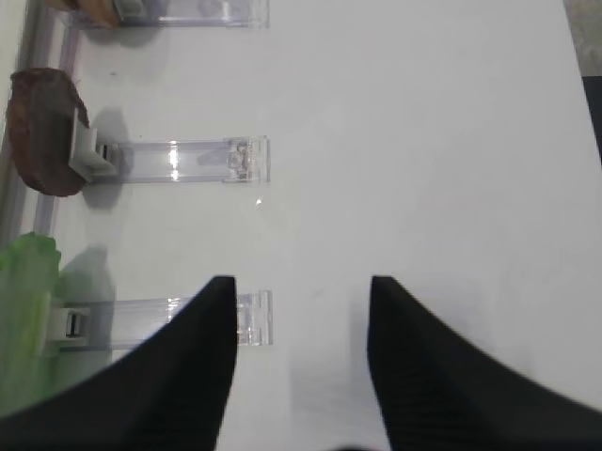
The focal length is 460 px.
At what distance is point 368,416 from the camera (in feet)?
1.042

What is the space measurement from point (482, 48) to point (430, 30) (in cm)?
4.8

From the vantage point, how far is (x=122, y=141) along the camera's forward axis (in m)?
0.374

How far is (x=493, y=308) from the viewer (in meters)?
0.341

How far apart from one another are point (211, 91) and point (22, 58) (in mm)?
156

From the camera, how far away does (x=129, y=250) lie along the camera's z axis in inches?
13.70

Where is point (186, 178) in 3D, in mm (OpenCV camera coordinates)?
(-93, -26, 366)

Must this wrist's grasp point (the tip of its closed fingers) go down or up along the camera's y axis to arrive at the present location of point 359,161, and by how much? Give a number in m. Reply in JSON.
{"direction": "up", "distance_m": 0.066}

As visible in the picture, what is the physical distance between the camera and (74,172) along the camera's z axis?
0.331 metres

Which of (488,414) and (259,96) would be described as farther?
(259,96)

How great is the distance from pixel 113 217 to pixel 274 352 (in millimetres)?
160

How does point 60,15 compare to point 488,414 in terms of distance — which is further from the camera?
point 60,15

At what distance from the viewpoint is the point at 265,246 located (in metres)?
0.351

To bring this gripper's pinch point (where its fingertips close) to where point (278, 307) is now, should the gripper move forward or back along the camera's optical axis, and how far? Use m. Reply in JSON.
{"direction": "forward", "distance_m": 0.215}

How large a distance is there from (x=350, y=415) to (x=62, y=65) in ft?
1.197

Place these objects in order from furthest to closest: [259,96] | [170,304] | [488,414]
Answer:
[259,96], [170,304], [488,414]

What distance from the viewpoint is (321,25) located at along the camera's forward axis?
411 mm

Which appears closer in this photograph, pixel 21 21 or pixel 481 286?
pixel 481 286

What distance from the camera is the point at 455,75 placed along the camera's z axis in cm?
39.9

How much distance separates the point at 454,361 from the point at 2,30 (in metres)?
0.469

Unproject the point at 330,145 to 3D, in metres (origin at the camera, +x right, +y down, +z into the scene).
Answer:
(0.022, -0.054, 0.378)

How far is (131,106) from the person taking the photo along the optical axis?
38.4 centimetres

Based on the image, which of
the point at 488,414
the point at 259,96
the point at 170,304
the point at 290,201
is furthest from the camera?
the point at 259,96

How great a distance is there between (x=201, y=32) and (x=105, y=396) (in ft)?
1.284

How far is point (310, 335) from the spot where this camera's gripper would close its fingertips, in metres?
0.220

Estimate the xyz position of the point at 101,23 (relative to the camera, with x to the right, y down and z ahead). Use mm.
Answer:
(-164, -151, 374)

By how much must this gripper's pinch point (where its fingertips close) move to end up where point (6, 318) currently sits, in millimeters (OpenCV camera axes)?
(-162, 34, 131)
